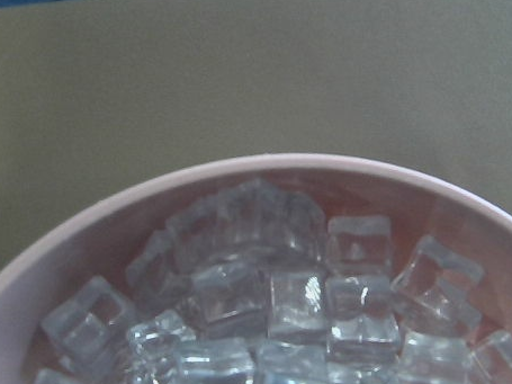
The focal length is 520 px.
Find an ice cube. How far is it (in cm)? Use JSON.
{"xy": [358, 240], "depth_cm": 17.7}
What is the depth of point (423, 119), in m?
0.230
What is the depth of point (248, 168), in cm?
12.6
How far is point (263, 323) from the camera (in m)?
0.173
